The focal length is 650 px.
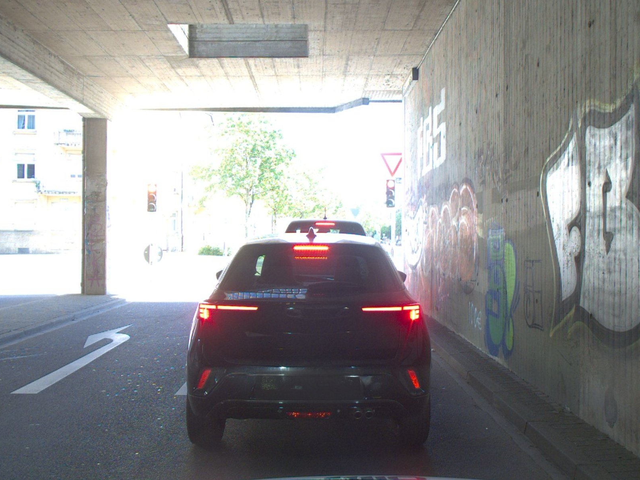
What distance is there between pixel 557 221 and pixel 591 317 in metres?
1.01

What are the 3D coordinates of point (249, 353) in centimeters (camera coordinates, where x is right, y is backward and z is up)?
(-48, -442, -74)

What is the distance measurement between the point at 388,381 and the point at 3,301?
13.1 m

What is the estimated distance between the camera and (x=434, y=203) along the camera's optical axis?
1176cm

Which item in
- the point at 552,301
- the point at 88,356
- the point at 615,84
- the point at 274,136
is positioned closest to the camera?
the point at 615,84

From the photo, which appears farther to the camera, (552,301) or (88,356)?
(88,356)

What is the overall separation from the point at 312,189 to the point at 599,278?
72896mm

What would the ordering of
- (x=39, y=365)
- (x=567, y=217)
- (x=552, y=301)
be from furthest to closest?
(x=39, y=365)
(x=552, y=301)
(x=567, y=217)

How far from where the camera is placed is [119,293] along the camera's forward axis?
1643 cm

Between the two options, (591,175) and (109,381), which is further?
(109,381)

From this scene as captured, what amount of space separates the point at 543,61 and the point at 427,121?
6374 mm

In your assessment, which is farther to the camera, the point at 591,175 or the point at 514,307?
the point at 514,307

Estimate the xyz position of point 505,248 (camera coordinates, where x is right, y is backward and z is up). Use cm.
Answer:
(216, -747, -9)

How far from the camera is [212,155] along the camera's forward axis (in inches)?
2249

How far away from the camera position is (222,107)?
17.3 metres

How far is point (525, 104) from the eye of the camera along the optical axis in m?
6.77

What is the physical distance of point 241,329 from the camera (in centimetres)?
434

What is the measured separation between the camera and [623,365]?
461 centimetres

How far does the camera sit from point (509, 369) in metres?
7.00

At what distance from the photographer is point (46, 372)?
7271 mm

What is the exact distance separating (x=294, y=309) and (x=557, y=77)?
3417 mm

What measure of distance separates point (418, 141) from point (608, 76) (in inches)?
349

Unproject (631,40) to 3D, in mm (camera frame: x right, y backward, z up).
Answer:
(2212, -4517, 1356)
